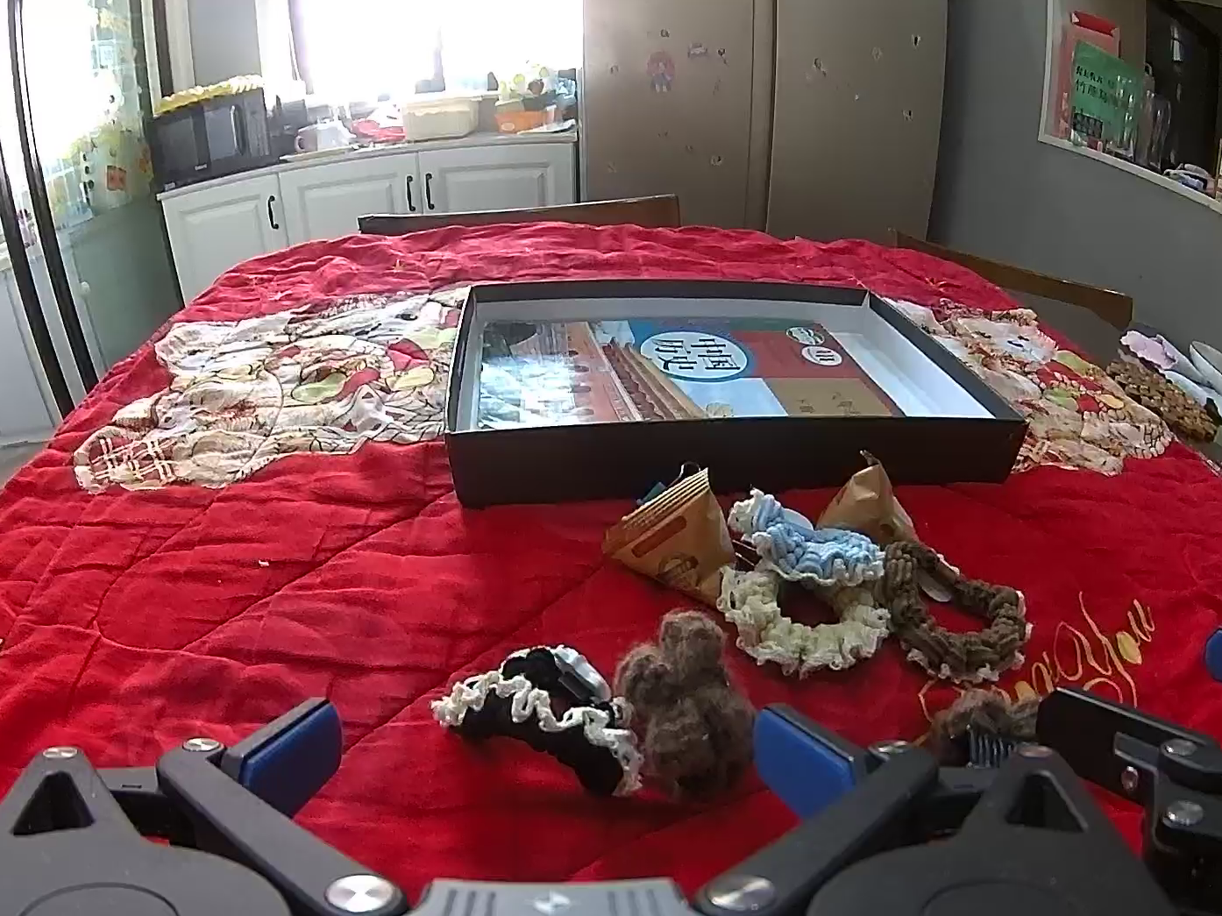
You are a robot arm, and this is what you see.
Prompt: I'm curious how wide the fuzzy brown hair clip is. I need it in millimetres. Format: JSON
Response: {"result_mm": 32}

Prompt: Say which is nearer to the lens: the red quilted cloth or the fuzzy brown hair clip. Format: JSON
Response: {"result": "fuzzy brown hair clip"}

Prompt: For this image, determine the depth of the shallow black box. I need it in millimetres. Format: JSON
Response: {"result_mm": 302}

